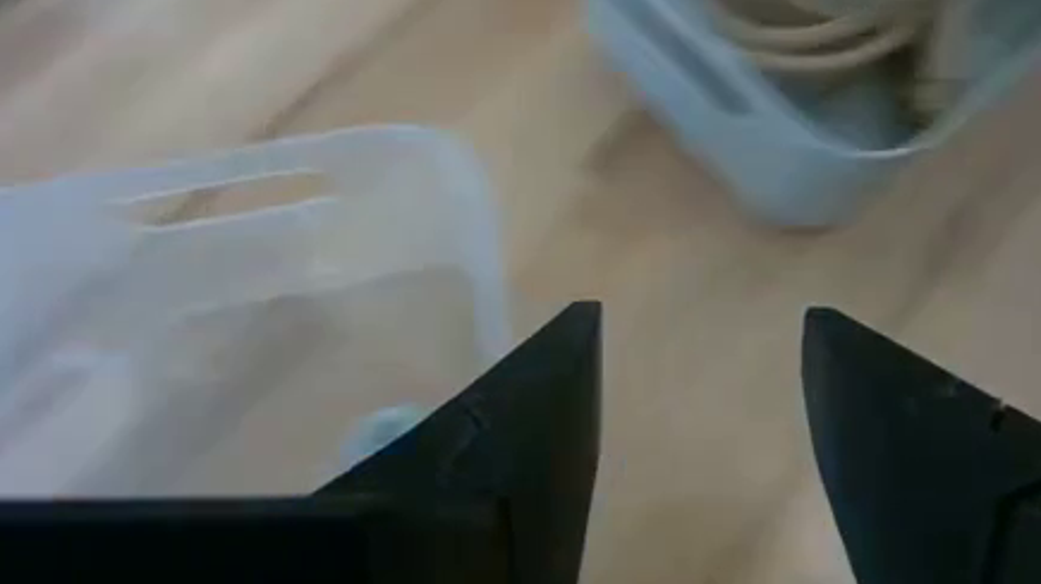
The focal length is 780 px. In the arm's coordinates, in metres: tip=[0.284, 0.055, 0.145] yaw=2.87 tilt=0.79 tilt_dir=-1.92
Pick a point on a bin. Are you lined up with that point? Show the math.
Bin: at (915, 32)
Spot straight below the gripper: (632, 470)
Gap right in the picture ~ 0.093 m
Gap up in the picture ~ 0.137 m
Picture right, in the arm's axes = (cos(yaw), sin(yaw)) = (cos(2.87), sin(2.87)) = (-0.963, 0.268)
Picture up, in the arm's axes = (-sin(yaw), cos(yaw)) = (-0.268, -0.963)
Move = gap right * picture right + gap up * picture up = 0.093 * (-0.963, 0.268) + 0.137 * (-0.268, -0.963) = (-0.126, -0.107) m
Target = tip + move = (0.284, 0.055) + (-0.126, -0.107) = (0.158, -0.052) m
Length of the move = sqrt((-0.126)**2 + (-0.107)**2) = 0.165 m
Lined up (within 0.02 m)? 0.165 >= 0.02, so no
